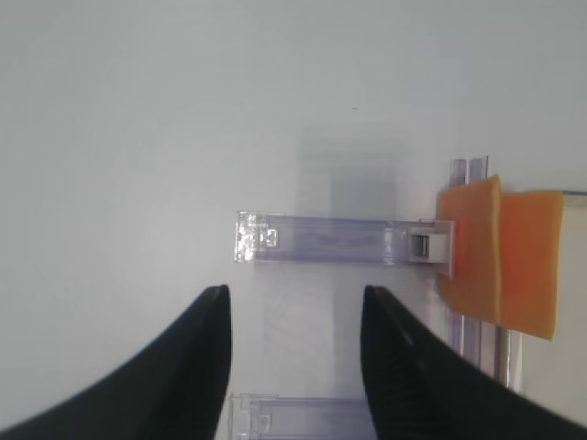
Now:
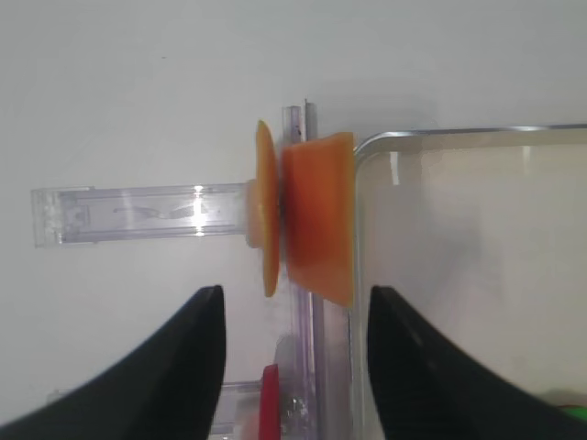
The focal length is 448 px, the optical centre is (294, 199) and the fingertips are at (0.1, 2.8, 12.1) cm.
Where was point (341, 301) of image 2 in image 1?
[539, 332]
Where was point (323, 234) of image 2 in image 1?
[523, 272]
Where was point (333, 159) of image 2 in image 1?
[544, 210]
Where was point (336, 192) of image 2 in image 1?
[547, 237]
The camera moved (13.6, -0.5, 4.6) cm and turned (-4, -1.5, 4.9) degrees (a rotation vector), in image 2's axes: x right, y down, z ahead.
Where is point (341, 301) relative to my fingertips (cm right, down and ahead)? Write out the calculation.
Match in image 1: (539, 332)
Lens distortion: small
Without the rotation = (539, 332) rotated by (4, 1.5, -4.9) degrees = (559, 279)
Disparity in x = 559 − 341 = 218 px
Pixels from centre = 559 − 294 = 265 px
Depth = (focal length × move right − pixels from centre × move ahead) / disparity = (448 × 13.6 − 265 × 4.6) / 218 = (6092.8 − 1219) / 218 = 4873.8 / 218 = 22.4 cm
Right of the camera = (x − centre x) × depth / focal length = (341 − 294) × 22.4 / 448 = 2.4 cm
Down from the camera = (y − centre y) × depth / focal length = (301 − 199) × 22.4 / 448 = 5.1 cm
From the fingertips = (right, down, depth) − fingertips = (2.4, 5.1, 22.4) − (0.1, 2.8, 12.1) = (2.3, 2.3, 10.3) cm
Would closing now pinch that exact spot? no
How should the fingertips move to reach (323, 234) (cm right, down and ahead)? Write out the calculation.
Match in image 1: (523, 272)
Lens distortion: small
Without the rotation = (523, 272) rotated by (4, 1.5, -4.9) degrees = (540, 221)
Disparity in x = 540 − 323 = 217 px
Pixels from centre = 540 − 294 = 246 px
Depth = (focal length × move right − pixels from centre × move ahead) / disparity = (448 × 13.6 − 246 × 4.6) / 217 = (6092.8 − 1131.6) / 217 = 4961.2 / 217 = 22.9 cm
Right of the camera = (x − centre x) × depth / focal length = (323 − 294) × 22.9 / 448 = 1.5 cm
Down from the camera = (y − centre y) × depth / focal length = (234 − 199) × 22.9 / 448 = 1.8 cm
From the fingertips = (right, down, depth) − fingertips = (1.5, 1.8, 22.9) − (0.1, 2.8, 12.1) = (1.4, -1.0, 10.8) cm
Would closing now pinch that exact spot? no
